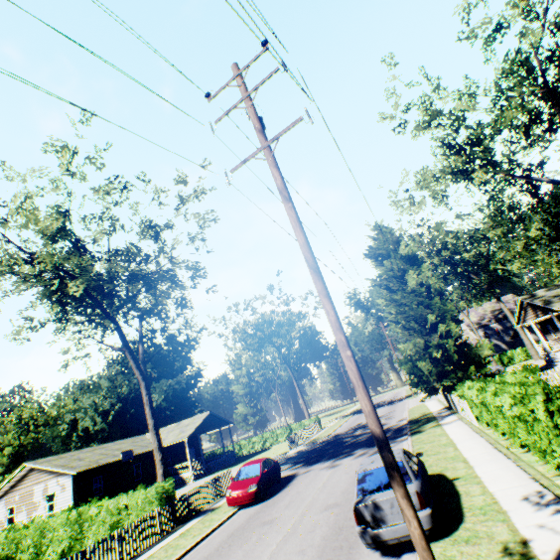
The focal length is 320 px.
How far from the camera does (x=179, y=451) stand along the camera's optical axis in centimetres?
4159

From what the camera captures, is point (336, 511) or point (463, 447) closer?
point (336, 511)

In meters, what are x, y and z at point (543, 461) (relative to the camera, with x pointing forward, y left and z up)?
(9.77, -7.95, -5.44)

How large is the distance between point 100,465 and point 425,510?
3269cm

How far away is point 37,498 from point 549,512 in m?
38.7

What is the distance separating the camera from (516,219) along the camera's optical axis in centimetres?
2453

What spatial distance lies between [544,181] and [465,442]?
19.8 meters

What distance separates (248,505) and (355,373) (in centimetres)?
1528

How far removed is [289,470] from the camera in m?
22.4

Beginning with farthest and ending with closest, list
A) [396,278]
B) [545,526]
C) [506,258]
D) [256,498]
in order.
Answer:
[506,258], [396,278], [256,498], [545,526]

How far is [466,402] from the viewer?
57.0ft

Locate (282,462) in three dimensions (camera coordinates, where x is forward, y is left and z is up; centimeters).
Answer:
(2679, -20, -1513)

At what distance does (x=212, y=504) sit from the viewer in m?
19.0

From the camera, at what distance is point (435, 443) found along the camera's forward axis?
51.9 feet

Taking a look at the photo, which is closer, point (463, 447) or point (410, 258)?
point (463, 447)

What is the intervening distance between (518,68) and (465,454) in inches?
810

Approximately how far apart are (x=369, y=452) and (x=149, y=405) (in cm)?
1428

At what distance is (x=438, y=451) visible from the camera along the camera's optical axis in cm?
1425

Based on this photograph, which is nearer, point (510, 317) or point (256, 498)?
point (256, 498)

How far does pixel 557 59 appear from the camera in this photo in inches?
686

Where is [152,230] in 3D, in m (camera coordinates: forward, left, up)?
(21.77, 8.80, 3.43)

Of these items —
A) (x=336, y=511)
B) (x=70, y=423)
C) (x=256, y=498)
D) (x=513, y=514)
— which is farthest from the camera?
(x=70, y=423)

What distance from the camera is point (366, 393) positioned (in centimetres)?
509
